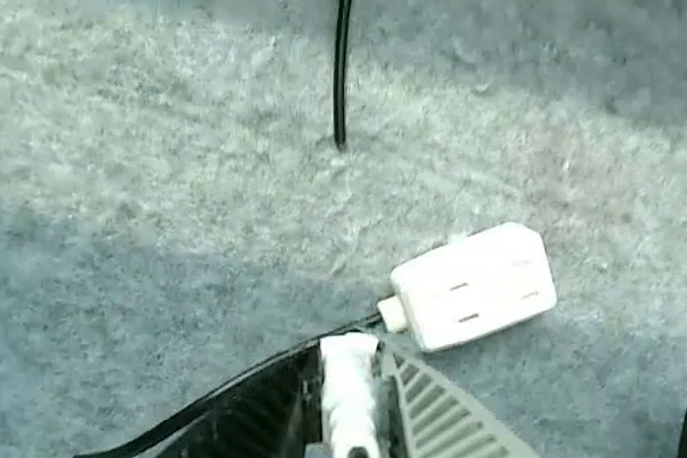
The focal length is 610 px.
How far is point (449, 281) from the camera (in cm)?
20.4
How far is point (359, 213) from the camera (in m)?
0.209
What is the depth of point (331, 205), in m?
0.207
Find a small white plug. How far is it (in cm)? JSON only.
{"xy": [355, 400], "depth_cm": 12.3}
